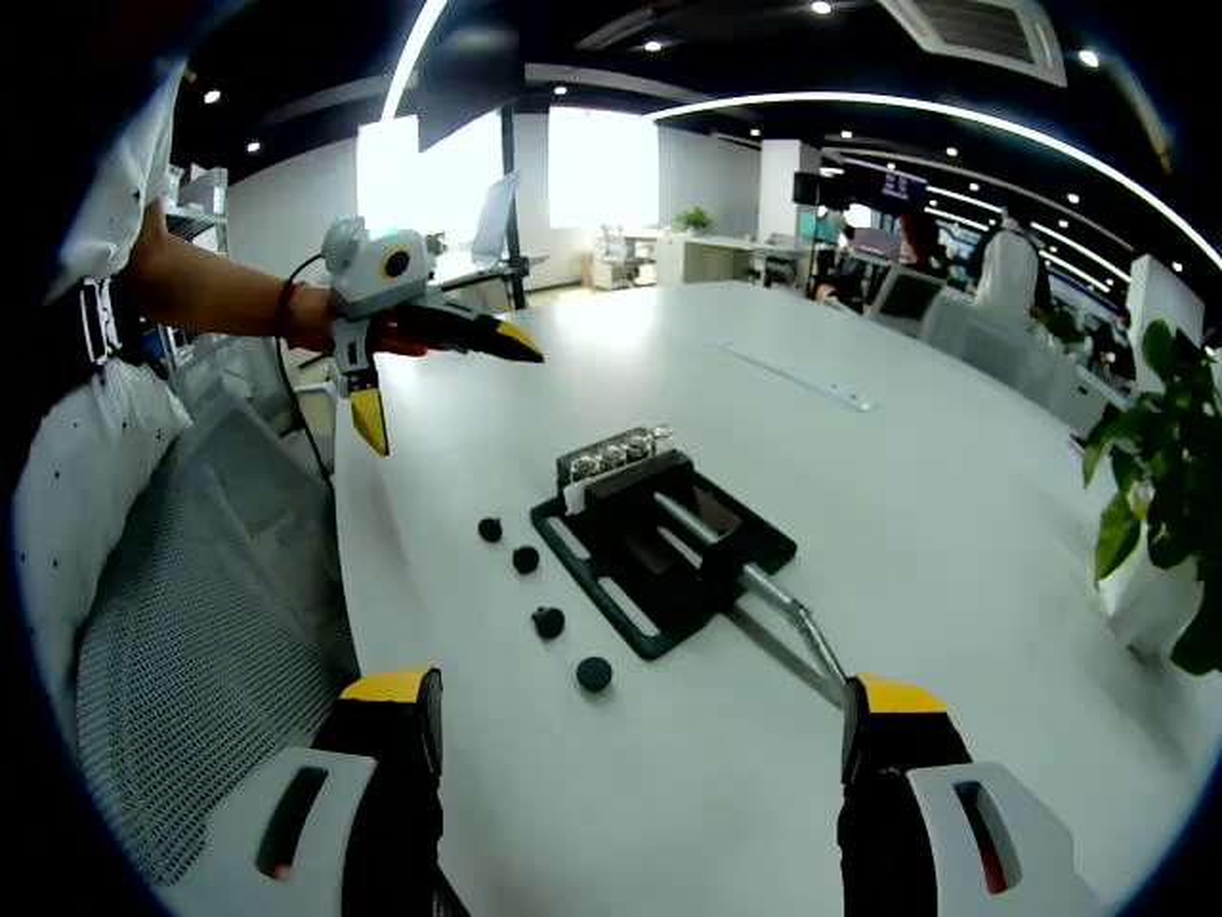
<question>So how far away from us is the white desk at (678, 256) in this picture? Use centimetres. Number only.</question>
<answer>357.2</answer>
